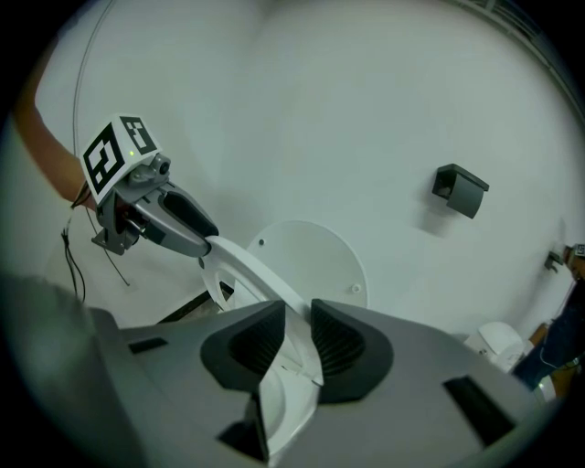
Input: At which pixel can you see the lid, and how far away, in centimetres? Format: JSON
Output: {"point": [315, 260], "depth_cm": 29.5}
